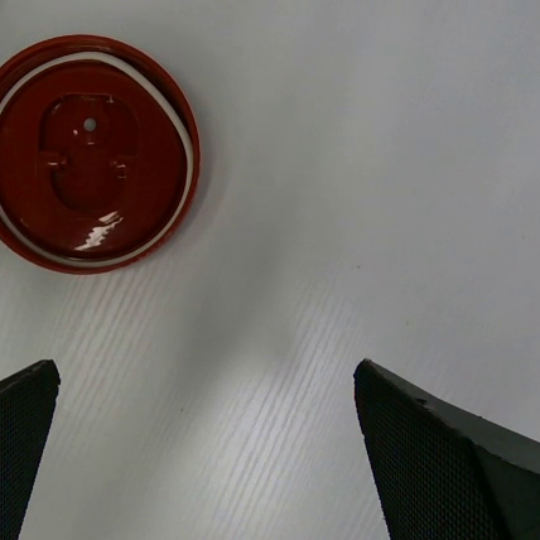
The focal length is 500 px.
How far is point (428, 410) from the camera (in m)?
0.103
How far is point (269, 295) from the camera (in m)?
0.262
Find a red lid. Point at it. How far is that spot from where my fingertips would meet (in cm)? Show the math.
Where the fingertips would meet: at (201, 369), depth ≈ 14.9 cm
Red lid: at (83, 146), depth ≈ 25.1 cm
Ahead = object depth - fingertip depth = 25.1 - 14.9 = 10.2 cm
Right of the fingertips ≈ -6.3 cm
Down from the fingertips ≈ -9.9 cm
Straight-line distance = √(ahead² + right² + down²) = √(10.2² + (-6.3)² + (-9.9)²) = 15.5 cm
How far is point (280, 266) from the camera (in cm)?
26.1
